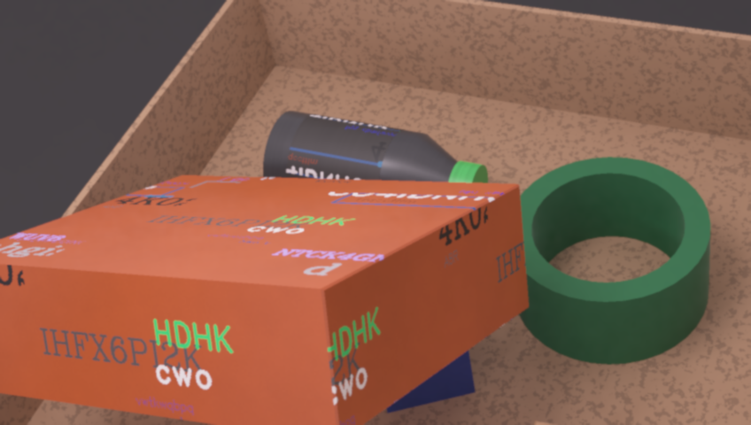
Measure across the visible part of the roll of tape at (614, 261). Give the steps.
True size ≈ 11.1 cm
Endpoints: (614, 364), (615, 157)
Size in pixels = √((615 − 614)² + (364 − 157)²) = 207 px
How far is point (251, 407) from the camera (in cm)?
51.2
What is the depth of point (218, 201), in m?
0.642
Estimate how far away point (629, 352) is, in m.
0.681
